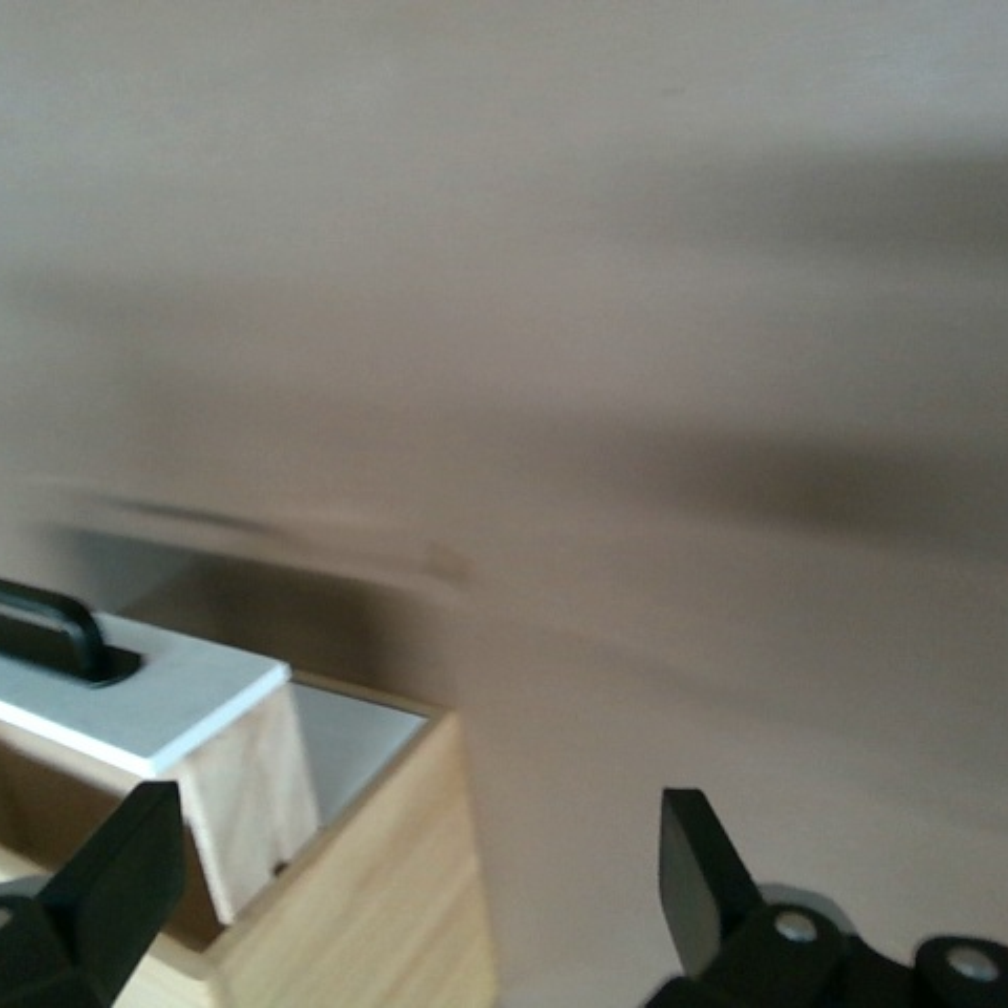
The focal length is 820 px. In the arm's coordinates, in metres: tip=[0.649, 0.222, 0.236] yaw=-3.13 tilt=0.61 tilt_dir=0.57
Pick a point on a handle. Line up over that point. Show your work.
Handle: at (53, 607)
Spot straight below the gripper: (731, 447)
Error right in the picture ≈ -0.267 m
Error up in the picture ≈ -0.075 m
Picture right, in the arm's axes = (cos(yaw), sin(yaw)) = (cos(-3.13), sin(-3.13)) = (-1.000, -0.012)
Picture up, in the arm's axes = (-sin(yaw), cos(yaw)) = (0.012, -1.000)
Move = error right * picture right + error up * picture up = -0.267 * (-1.000, -0.012) + (-0.075) * (0.012, -1.000) = (0.266, 0.078) m
Target = tip + move = (0.649, 0.222) + (0.266, 0.078) = (0.915, 0.300) m
Length of the move = sqrt(0.266^2 + 0.078^2) = 0.277 m
Lined up already (within 0.02 m)? 0.277 >= 0.02, so no
